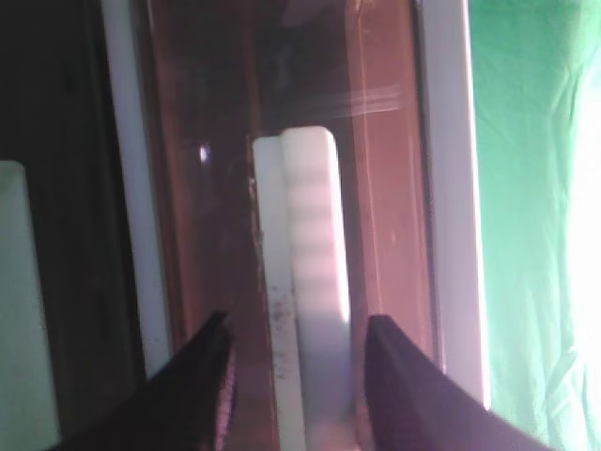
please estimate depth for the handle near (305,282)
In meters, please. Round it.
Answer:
0.10 meters
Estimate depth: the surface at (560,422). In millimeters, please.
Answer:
384 millimeters
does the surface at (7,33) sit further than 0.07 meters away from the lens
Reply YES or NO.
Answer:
YES
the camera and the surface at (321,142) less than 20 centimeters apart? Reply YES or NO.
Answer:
YES
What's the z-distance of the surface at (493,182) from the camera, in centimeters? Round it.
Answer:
37 centimeters
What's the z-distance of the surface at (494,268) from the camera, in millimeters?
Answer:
374 millimeters
